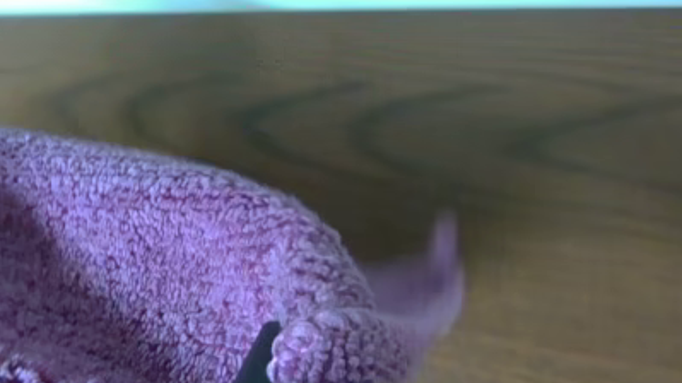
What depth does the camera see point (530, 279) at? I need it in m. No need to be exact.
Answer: Point (530, 279) sits about 0.32 m away.
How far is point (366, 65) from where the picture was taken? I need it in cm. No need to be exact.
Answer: Depth: 40 cm.
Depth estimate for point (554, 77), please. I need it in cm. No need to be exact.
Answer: 36 cm.
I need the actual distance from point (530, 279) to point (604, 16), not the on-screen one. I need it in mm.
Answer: The distance is about 181 mm.
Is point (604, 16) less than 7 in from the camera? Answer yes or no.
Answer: No.
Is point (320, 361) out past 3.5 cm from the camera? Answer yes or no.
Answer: Yes.
